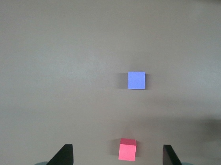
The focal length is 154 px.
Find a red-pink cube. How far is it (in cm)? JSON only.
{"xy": [127, 149], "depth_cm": 56.0}
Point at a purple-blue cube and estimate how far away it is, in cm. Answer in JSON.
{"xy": [136, 80], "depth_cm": 53.9}
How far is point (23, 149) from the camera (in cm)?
62.5
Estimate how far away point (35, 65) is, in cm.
59.4
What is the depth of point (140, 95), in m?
0.603
